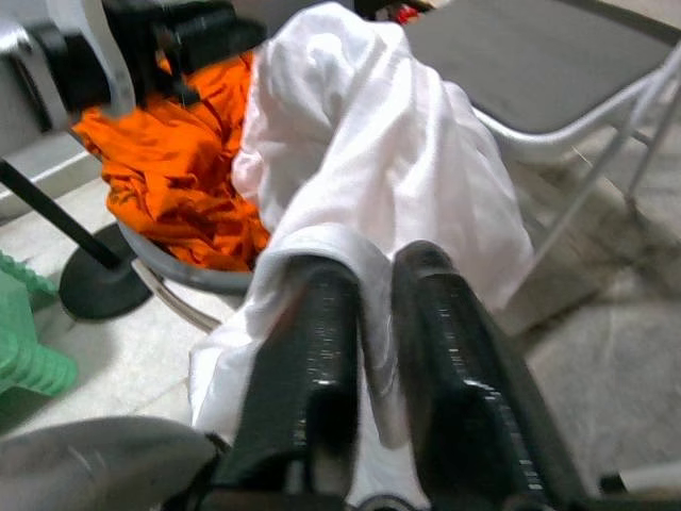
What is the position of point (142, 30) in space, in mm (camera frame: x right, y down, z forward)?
(-110, -124, 234)

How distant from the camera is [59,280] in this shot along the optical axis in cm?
114.3

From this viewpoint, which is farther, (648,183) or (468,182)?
(648,183)

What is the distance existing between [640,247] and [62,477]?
103.8cm

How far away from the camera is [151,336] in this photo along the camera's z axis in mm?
986

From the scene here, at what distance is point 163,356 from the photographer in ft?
3.134

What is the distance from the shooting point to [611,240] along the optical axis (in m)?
0.916

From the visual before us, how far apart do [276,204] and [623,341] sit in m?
0.772

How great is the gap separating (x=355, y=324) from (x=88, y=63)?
0.234 m

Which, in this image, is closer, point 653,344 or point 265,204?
point 265,204

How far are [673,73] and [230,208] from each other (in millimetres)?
620

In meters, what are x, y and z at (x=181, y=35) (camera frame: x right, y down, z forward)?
(-0.092, -0.127, 0.244)

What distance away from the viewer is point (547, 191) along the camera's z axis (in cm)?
99.5

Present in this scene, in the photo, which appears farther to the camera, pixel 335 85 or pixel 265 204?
pixel 265 204

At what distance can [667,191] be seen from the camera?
94.4cm

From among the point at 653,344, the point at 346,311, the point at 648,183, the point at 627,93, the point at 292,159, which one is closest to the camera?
the point at 346,311

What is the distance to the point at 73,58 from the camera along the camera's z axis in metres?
0.217

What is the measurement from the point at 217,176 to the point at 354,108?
8.38 inches

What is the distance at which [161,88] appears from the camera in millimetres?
261

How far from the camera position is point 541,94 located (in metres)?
0.609

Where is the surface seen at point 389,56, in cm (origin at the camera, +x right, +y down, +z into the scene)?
(3.6, -14.4, 30.9)

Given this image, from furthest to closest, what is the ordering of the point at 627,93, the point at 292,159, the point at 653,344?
the point at 653,344 > the point at 627,93 > the point at 292,159

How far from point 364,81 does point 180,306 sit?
245mm
